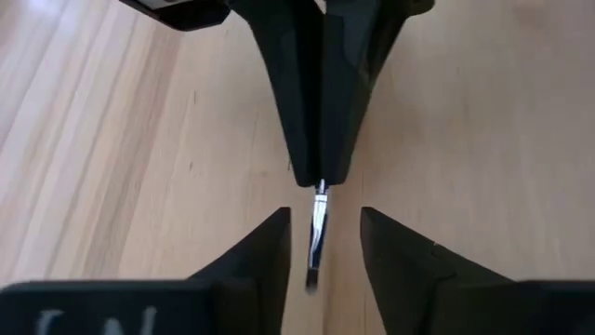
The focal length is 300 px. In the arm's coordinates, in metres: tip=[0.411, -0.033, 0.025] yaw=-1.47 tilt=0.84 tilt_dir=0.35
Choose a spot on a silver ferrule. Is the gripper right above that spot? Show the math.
Silver ferrule: pixel (320, 190)
Going straight down, the gripper lands at: (327, 222)
Error right in the picture: about 0.000 m
Error up in the picture: about 0.008 m
Picture right, in the arm's axes = (cos(yaw), sin(yaw)) = (cos(-1.47), sin(-1.47)) = (0.101, -0.995)
Picture up, in the arm's axes = (-sin(yaw), cos(yaw)) = (0.995, 0.101)
Move = error right * picture right + error up * picture up = 0.000 * (0.101, -0.995) + 0.008 * (0.995, 0.101) = (0.008, 0.001) m
New position = tip + move = (0.411, -0.033) + (0.008, 0.001) = (0.419, -0.032) m
Distance to move = sqrt(0.008^2 + 0.001^2) = 0.008 m
Lined up (within 0.02 m)? 0.008 < 0.02, so yes
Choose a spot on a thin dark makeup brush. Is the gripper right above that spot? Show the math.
Thin dark makeup brush: pixel (317, 232)
Going straight down, the gripper lands at: (327, 222)
Error right in the picture: about -0.003 m
Error up in the picture: about -0.006 m
Picture right, in the arm's axes = (cos(yaw), sin(yaw)) = (cos(-1.47), sin(-1.47)) = (0.101, -0.995)
Picture up, in the arm's axes = (-sin(yaw), cos(yaw)) = (0.995, 0.101)
Move = error right * picture right + error up * picture up = -0.003 * (0.101, -0.995) + (-0.006) * (0.995, 0.101) = (-0.006, 0.002) m
New position = tip + move = (0.411, -0.033) + (-0.006, 0.002) = (0.405, -0.031) m
Distance to move = sqrt((-0.006)^2 + 0.002^2) = 0.006 m
Lined up (within 0.02 m)? 0.006 < 0.02, so yes
